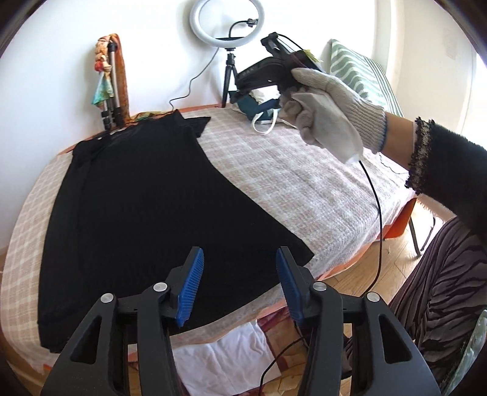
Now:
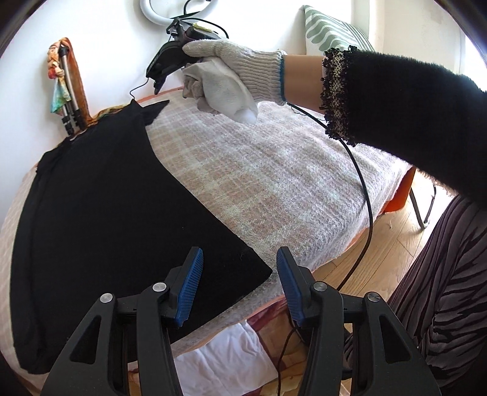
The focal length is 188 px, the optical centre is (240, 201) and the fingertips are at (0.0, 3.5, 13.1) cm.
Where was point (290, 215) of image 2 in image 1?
[320, 223]
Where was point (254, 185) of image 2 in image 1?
[296, 201]
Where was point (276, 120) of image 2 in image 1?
[307, 152]
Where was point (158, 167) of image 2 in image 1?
[218, 177]
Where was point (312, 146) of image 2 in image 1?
[334, 177]
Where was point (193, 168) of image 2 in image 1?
[249, 183]
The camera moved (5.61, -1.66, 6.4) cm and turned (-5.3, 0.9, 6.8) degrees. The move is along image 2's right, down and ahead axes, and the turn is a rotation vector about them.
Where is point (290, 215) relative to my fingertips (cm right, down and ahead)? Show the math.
In image 1: (320, 223)
Lens distortion: too large to triangulate
Depth by eye ~ 15.7 cm
Right of the camera = (x - centre x) * depth / focal length = (290 - 240) * 15.7 / 188 = 4.2 cm
Down from the camera = (y - centre y) * depth / focal length = (215 - 201) * 15.7 / 188 = 1.2 cm
Offset = (right, down, depth) - fingertips = (4.2, 1.2, 15.7) - (0.0, 3.5, 13.1) = (4.2, -2.3, 2.6) cm
Would the fingertips close on that exact spot? no
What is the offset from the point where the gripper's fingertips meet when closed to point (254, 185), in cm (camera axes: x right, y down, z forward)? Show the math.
In image 1: (296, 201)
Lens distortion: small
Without the rotation = (296, 201) rotated by (5.3, -0.9, -6.8) degrees = (292, 177)
Parallax in x = 292 - 254 = 38 px
Pixels from centre = 292 - 240 = 52 px
Depth = (focal length * move right - pixels from centre * move ahead) / parallax = (188 * 5.61 - 52 * 6.4) / 38 = (1054.68 - 332.8) / 38 = 721.88 / 38 = 19.0 cm
Right of the camera = (x - centre x) * depth / focal length = (254 - 240) * 19.0 / 188 = 1.4 cm
Down from the camera = (y - centre y) * depth / focal length = (185 - 201) * 19.0 / 188 = -1.6 cm
Offset = (right, down, depth) - fingertips = (1.4, -1.6, 19.0) - (0.0, 3.5, 13.1) = (1.4, -5.1, 5.9) cm
Would the fingertips close on that exact spot? no
